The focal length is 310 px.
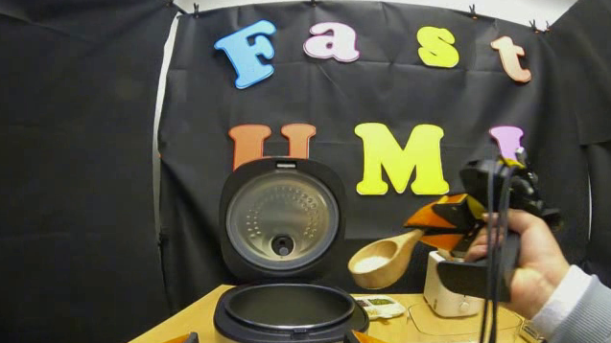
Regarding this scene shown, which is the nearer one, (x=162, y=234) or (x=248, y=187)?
(x=248, y=187)

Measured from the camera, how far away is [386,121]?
1.132 meters

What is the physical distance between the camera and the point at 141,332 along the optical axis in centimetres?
90.3

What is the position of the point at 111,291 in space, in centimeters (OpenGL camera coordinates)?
(-68.2, -46.5, -84.1)

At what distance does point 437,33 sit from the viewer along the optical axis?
1.160 meters

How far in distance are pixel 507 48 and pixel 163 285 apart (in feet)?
6.414

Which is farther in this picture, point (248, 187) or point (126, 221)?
point (126, 221)

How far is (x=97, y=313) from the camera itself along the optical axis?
2.514 feet

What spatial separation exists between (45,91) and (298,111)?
91.6cm

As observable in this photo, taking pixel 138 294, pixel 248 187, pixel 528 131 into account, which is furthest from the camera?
pixel 528 131

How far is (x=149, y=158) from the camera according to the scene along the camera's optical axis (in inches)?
41.89

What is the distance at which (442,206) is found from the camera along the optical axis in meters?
0.308

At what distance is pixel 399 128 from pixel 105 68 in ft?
3.665

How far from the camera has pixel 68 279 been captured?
705mm

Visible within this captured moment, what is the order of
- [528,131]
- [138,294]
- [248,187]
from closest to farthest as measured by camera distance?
[248,187] < [138,294] < [528,131]

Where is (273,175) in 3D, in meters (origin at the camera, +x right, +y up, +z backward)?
(-0.051, -0.008, -0.491)

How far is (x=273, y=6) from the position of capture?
122.2 centimetres

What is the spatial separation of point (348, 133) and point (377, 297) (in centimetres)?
66.2

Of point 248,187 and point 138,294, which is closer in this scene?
point 248,187

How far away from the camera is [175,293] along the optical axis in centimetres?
104.3

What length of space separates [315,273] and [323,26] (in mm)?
1142

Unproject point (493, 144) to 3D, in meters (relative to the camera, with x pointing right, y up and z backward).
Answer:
(0.749, 0.145, -1.056)

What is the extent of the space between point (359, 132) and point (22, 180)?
3.800 ft
